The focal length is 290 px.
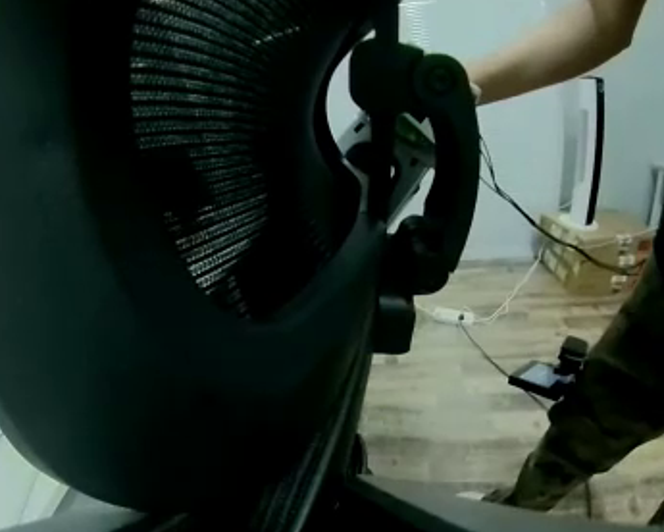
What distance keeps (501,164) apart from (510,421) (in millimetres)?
1564

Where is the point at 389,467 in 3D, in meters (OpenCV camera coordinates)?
(0.242, 0.731, 0.916)

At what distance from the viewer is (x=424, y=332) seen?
1.554 metres

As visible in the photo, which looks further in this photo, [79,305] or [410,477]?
[410,477]

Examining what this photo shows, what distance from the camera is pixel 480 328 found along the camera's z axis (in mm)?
1508

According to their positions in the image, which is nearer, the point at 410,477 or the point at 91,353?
the point at 91,353

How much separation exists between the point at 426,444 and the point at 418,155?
3.517 ft

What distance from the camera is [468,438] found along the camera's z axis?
970 mm

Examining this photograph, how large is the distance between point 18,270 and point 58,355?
2.0 cm

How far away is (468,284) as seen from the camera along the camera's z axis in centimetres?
187.6

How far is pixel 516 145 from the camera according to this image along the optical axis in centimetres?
178.9

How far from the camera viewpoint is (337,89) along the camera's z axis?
5.436 ft

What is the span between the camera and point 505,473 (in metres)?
0.818

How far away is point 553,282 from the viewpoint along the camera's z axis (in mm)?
1771

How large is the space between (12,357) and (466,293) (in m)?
1.984

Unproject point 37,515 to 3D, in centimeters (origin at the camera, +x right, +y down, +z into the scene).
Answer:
(-46.8, 37.4, 20.4)

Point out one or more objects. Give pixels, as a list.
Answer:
- backrest (226, 120)
